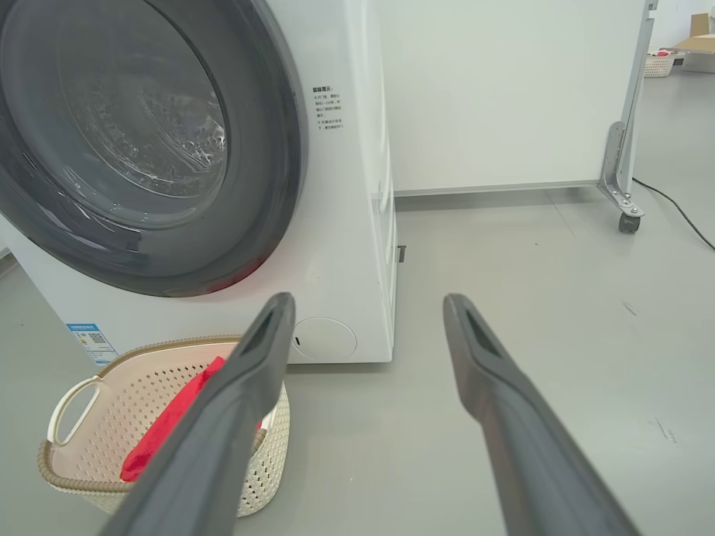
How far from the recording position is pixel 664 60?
2234mm

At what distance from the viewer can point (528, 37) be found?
0.829 m

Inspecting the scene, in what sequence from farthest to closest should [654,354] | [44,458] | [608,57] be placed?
[608,57], [654,354], [44,458]

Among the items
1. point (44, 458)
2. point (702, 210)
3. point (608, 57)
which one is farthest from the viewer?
point (702, 210)

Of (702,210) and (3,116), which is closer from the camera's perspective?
(3,116)

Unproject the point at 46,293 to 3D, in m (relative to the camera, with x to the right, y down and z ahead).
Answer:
(-0.509, 0.043, 0.601)

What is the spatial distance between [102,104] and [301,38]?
0.282 metres

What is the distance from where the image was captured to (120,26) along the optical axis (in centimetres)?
39.4

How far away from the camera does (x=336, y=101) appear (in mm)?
395

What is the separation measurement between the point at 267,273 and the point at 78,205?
0.272 m

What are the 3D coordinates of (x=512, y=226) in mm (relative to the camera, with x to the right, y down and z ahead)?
(404, -108, 1002)

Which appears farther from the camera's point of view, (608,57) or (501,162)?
(501,162)

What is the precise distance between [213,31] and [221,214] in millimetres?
193

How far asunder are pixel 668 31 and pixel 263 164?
315.7 cm

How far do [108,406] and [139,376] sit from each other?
0.186 feet

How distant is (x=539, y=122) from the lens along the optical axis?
36.98 inches

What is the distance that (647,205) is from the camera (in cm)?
101.6

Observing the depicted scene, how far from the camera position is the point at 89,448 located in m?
0.472

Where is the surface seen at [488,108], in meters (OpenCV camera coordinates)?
(0.318, -0.388, 0.931)

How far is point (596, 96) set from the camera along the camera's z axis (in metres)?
0.886

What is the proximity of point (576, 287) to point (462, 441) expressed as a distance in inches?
17.22

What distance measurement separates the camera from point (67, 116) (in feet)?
1.558

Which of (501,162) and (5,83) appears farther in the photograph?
(501,162)
